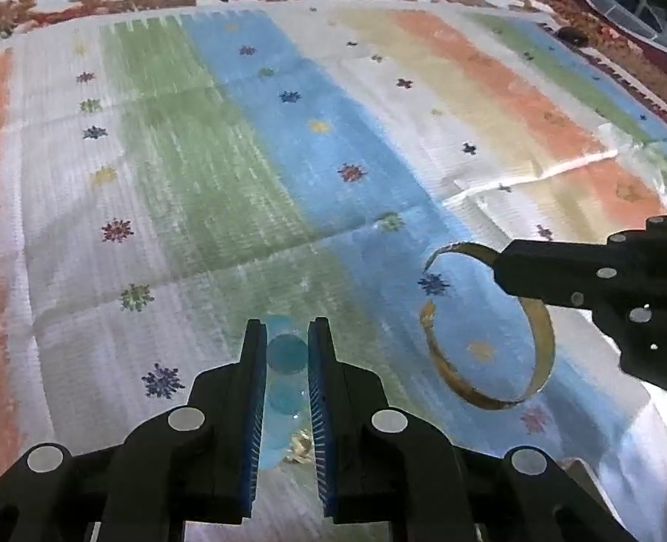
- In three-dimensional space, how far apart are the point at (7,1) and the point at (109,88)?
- 0.37 metres
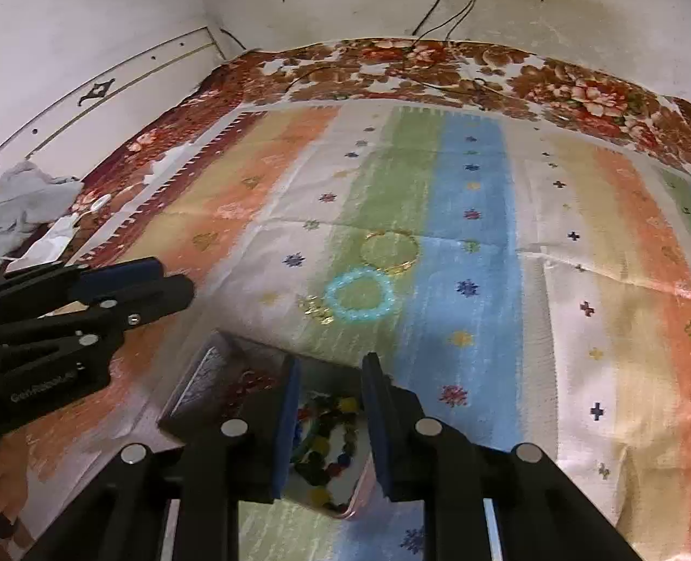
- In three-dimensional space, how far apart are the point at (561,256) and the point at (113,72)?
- 1.22 metres
